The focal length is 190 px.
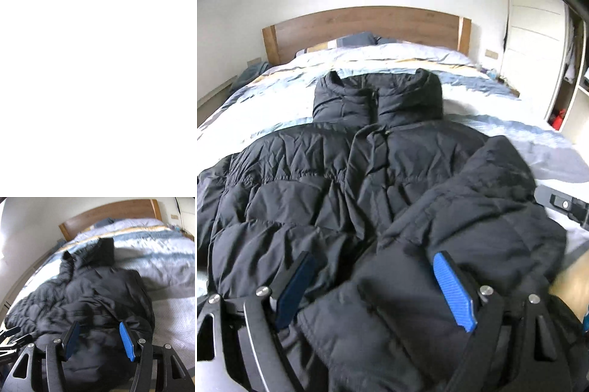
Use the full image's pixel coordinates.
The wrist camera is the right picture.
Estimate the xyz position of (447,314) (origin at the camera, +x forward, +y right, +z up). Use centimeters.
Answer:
(10.5, 3.9, -8.1)

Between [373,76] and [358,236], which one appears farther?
[373,76]

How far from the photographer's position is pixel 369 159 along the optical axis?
26.2 cm

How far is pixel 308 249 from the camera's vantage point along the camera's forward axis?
14.9 cm

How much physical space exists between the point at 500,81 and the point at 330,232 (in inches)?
79.18

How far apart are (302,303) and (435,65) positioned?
129.7 centimetres

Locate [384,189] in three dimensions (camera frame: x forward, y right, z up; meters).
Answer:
(0.235, -0.011, 0.007)

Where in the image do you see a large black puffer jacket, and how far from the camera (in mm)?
(345, 187), 231 mm

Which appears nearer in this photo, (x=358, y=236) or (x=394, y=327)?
(x=394, y=327)

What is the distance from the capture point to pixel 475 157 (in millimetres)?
217

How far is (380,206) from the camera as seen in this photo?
21.8cm

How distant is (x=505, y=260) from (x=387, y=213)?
5.39 inches

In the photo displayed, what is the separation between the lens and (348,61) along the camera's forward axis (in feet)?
3.13

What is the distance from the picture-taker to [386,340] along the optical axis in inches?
3.84

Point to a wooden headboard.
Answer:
(364, 27)

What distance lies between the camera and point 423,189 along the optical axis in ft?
0.79

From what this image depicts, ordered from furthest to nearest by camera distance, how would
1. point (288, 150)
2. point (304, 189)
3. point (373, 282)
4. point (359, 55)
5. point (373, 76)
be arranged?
point (359, 55)
point (373, 76)
point (288, 150)
point (304, 189)
point (373, 282)

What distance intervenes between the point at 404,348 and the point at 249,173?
29.7 cm

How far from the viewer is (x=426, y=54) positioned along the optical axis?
3.340 ft
